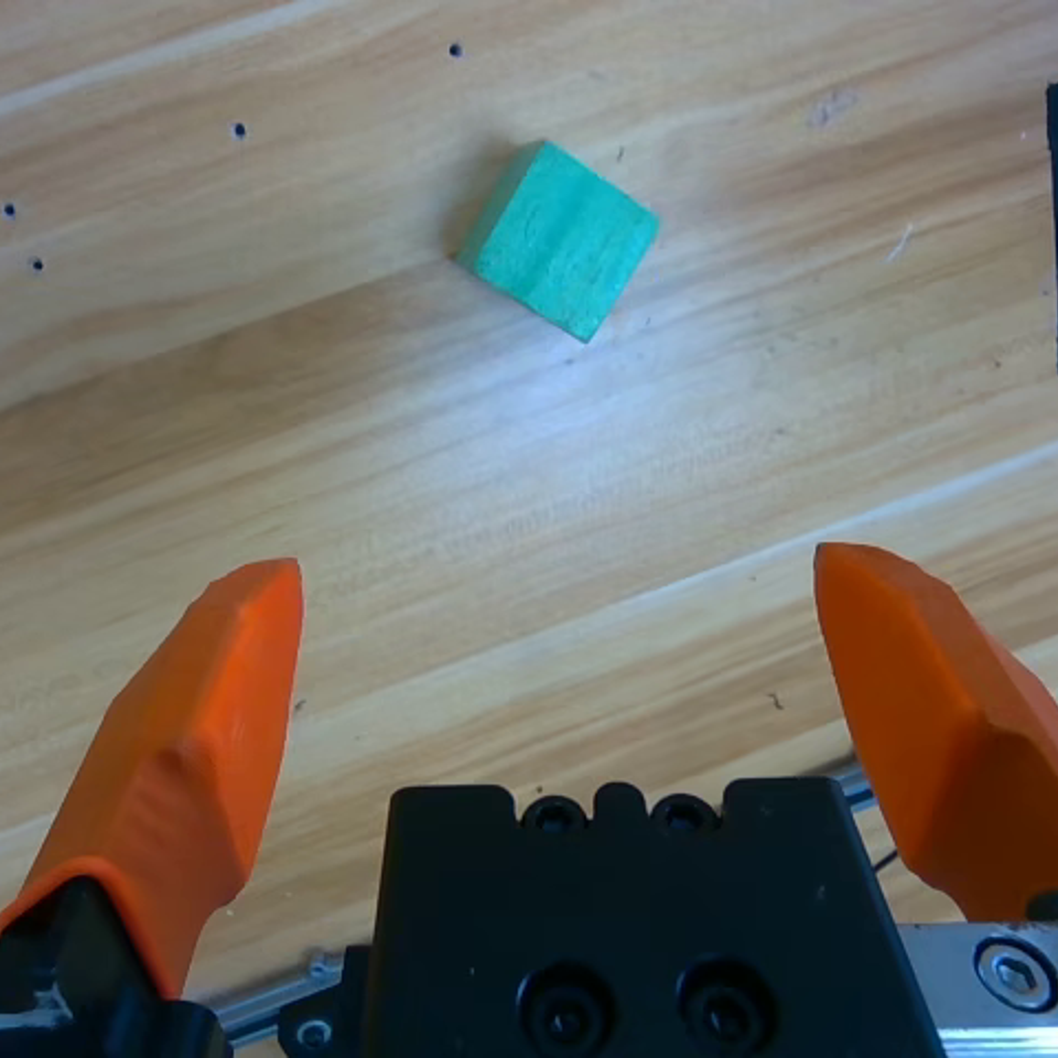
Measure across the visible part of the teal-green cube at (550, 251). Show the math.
Physical size ~ 4.0 cm
Edge pixels: (518, 303), (598, 174)
Size in the image = sqrt((598 - 518)**2 + (303 - 174)**2) = 152 px
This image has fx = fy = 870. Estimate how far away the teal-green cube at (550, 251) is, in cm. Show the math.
Depth = focal length * physical size / size in the image = 870 * 4.0 / 152 = 22.9 cm
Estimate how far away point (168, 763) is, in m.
0.092
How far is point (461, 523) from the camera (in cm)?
30.7
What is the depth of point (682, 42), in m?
0.263
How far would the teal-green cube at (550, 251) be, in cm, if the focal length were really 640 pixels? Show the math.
Depth = focal length * physical size / size in the image = 640 * 4.0 / 152 = 16.8 cm
